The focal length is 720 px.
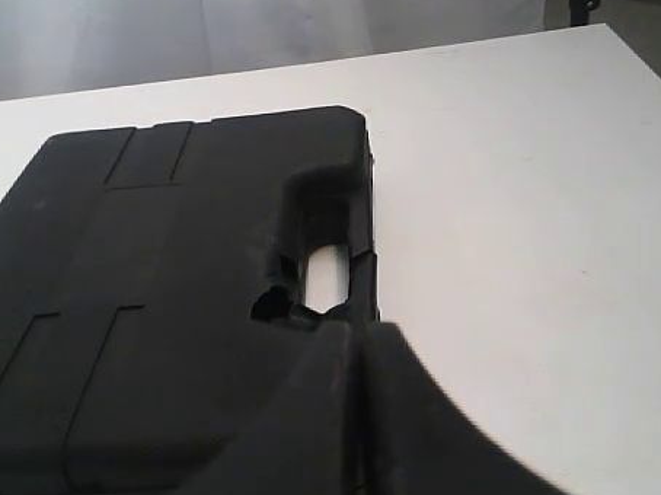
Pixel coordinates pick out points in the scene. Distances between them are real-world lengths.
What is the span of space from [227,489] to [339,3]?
2.581 feet

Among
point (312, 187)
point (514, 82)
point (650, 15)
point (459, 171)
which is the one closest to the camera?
point (312, 187)

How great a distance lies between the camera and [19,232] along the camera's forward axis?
1.313 feet

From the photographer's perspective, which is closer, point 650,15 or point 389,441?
point 389,441

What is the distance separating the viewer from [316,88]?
25.98 inches

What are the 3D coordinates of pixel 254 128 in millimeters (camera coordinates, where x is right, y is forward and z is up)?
(-51, 473, 79)

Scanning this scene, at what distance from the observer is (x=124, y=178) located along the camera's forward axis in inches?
17.18

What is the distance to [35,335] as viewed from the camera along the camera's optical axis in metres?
0.329

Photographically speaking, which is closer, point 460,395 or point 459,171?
point 460,395

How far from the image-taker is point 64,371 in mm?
309

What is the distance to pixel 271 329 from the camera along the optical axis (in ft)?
1.030

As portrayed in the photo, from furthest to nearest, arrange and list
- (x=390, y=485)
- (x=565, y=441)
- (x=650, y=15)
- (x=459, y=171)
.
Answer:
1. (x=650, y=15)
2. (x=459, y=171)
3. (x=565, y=441)
4. (x=390, y=485)

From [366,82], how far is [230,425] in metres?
0.447

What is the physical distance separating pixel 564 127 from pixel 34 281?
1.297 ft

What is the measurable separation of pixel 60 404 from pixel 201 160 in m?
0.190

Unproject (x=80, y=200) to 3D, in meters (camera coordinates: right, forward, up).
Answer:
(-0.145, 0.421, 0.028)

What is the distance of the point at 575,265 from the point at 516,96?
0.229m

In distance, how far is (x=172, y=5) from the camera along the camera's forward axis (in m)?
0.775

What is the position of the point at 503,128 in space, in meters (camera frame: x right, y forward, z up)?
(0.136, 0.560, 0.094)

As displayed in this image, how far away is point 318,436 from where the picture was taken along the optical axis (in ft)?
0.267

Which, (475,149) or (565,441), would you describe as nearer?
(565,441)

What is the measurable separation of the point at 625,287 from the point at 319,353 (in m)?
0.340

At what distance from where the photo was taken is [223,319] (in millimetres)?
323
